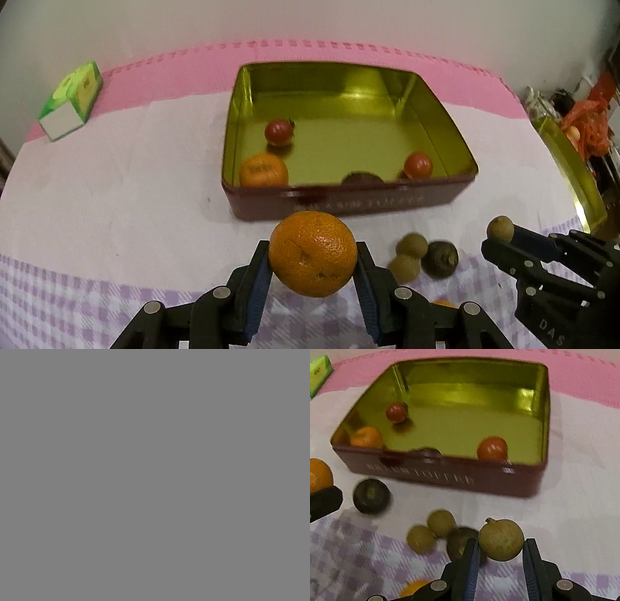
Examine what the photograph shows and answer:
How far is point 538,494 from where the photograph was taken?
0.196 m

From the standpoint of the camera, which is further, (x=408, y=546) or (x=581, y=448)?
(x=581, y=448)

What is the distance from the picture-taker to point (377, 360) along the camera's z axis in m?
0.426

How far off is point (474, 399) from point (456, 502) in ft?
0.511

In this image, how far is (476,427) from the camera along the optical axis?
0.254 meters

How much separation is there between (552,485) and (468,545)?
0.127m

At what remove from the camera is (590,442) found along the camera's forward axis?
0.221 meters

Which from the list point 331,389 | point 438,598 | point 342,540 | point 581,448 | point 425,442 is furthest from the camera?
point 331,389

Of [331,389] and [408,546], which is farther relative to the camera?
[331,389]

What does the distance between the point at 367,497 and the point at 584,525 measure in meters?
0.211

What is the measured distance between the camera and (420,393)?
1.031 ft

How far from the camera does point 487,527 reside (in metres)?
0.113

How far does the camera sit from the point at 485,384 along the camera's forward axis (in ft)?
0.976

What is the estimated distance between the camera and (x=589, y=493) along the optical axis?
18.8cm

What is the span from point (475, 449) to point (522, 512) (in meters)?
0.088

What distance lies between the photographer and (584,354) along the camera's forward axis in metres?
0.333

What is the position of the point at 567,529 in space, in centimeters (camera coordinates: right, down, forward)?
(9.2, 5.0, 17.2)

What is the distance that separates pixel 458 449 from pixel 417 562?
128 millimetres

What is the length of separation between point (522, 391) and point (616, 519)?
0.693 feet

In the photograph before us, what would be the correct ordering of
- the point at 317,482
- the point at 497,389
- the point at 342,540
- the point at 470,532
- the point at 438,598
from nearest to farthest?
1. the point at 438,598
2. the point at 317,482
3. the point at 470,532
4. the point at 342,540
5. the point at 497,389

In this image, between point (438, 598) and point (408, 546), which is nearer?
point (438, 598)

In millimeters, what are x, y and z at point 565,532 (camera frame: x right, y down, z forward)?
(90, 52, 171)

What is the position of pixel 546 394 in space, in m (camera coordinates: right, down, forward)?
(0.088, -0.093, 0.215)
